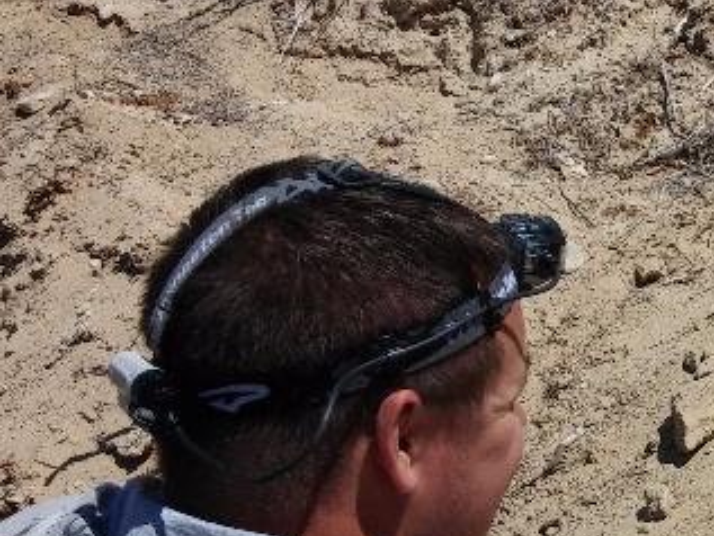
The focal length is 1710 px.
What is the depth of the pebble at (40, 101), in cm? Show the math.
Edge pixels: (15, 112), (65, 91)
True size ~ 18.6 cm
Size in the image = sqrt((65 - 15)**2 + (112 - 91)**2) = 54 px
Depth = focal length * true size / size in the image = 1710 * 18.6 / 54 = 589.0 cm
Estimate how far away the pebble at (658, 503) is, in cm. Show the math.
Edge pixels: (655, 483), (655, 522)
True size ~ 8.7 cm
Size in the image = 522 - 483 = 39 px
Depth = focal length * true size / size in the image = 1710 * 8.7 / 39 = 381.5 cm
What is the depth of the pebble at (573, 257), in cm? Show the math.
Edge pixels: (570, 239), (570, 275)
True size ~ 9.6 cm
Size in the image = 275 - 239 = 36 px
Depth = focal length * true size / size in the image = 1710 * 9.6 / 36 = 456.0 cm
